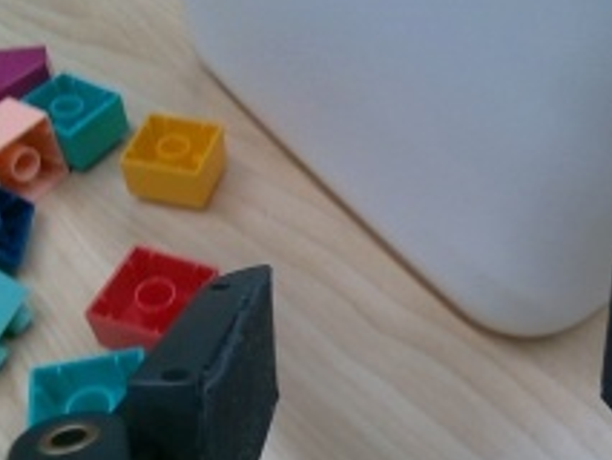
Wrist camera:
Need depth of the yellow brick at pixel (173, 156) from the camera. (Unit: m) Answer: The z-distance from the camera to the yellow brick at pixel (173, 156) is 0.266 metres.
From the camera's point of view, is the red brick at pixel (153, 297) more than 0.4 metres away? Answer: No
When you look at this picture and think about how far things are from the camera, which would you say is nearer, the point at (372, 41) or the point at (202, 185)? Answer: Weighing the point at (372, 41) against the point at (202, 185) for camera distance, the nearer is the point at (372, 41).
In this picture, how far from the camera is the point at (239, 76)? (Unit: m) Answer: Along the camera's viewing axis, the point at (239, 76) is 0.291 metres out.
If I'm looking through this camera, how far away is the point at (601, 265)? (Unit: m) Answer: The range from the camera to the point at (601, 265) is 0.183 metres.
